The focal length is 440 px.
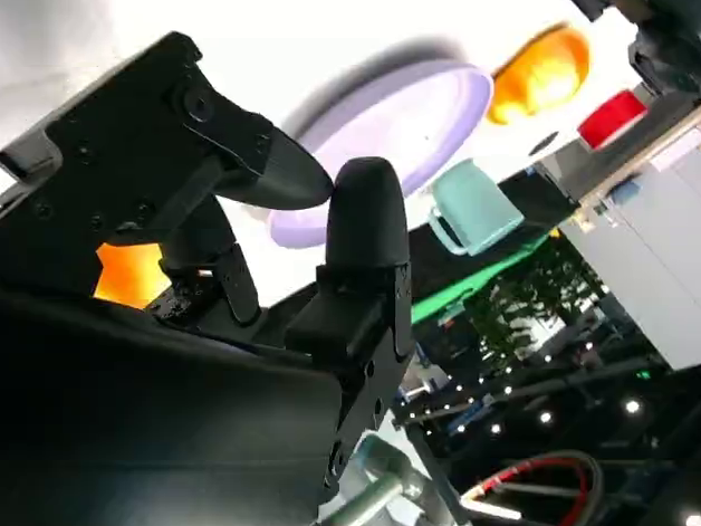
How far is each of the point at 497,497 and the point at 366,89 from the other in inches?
184.59

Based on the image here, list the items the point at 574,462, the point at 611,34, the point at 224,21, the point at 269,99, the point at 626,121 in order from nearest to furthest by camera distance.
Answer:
the point at 224,21 < the point at 269,99 < the point at 611,34 < the point at 626,121 < the point at 574,462

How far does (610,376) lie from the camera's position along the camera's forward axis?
149.02 inches

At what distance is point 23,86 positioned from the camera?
14.8 cm

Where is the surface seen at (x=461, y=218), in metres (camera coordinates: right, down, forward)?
(0.130, -0.052, 0.515)

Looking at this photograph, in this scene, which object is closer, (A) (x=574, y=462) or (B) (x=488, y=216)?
(B) (x=488, y=216)

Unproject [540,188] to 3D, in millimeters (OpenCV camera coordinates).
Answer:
(499, -196, 1147)

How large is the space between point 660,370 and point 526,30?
163.47 inches

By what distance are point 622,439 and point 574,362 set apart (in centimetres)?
72.6

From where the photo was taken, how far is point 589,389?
12.751 ft

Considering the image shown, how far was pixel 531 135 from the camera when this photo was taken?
1.968 ft

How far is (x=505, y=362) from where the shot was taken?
398.7 centimetres

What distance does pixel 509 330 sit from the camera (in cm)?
396.2

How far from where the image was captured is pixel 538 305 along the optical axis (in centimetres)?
389.3

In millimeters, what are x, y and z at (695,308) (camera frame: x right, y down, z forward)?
(1694, 225, 2128)

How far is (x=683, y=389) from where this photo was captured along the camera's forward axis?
11.323 feet

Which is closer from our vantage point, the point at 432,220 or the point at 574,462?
the point at 432,220

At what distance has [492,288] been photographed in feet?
13.097

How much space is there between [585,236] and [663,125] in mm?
872

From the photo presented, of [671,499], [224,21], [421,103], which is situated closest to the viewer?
[224,21]

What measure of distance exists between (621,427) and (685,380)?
26.13 inches

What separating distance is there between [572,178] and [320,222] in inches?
78.55

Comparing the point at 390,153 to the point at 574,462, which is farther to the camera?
the point at 574,462
